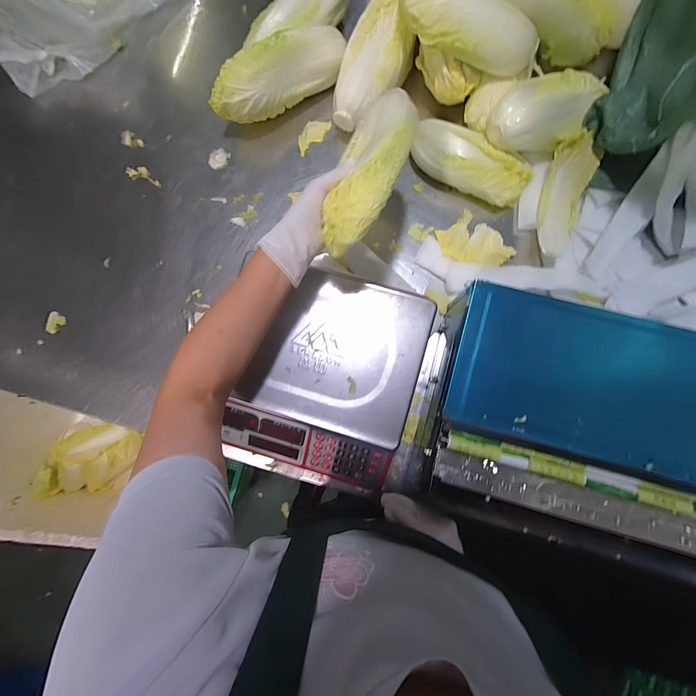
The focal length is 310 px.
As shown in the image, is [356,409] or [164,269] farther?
[164,269]

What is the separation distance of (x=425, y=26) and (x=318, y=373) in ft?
1.785

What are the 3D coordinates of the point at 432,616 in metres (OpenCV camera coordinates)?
(0.061, 0.194, 0.226)

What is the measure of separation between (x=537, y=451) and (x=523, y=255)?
0.373 meters

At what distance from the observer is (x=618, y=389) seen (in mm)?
369

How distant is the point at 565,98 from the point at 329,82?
1.311 ft

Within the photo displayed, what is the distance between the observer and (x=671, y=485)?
0.357 metres

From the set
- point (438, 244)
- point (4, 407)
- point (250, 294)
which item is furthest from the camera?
point (4, 407)

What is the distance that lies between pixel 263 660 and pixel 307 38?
2.511ft

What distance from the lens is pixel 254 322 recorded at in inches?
14.21

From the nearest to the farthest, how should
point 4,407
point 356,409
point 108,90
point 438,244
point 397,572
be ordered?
point 397,572, point 356,409, point 438,244, point 108,90, point 4,407

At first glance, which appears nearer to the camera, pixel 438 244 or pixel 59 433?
pixel 438 244

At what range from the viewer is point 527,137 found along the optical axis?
50.3 centimetres

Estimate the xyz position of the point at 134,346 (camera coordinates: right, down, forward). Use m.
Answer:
(-0.391, -0.003, 0.575)

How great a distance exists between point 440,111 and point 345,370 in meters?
0.543

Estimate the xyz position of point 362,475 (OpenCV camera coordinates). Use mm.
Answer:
(23, 200, 491)

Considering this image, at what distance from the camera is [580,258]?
523 mm

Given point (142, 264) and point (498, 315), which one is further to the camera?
point (142, 264)

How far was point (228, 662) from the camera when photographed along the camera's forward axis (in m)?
0.157

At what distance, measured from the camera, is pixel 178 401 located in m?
0.320

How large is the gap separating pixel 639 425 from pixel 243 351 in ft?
1.540

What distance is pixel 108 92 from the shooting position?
0.670 meters

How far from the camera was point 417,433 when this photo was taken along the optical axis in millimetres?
533
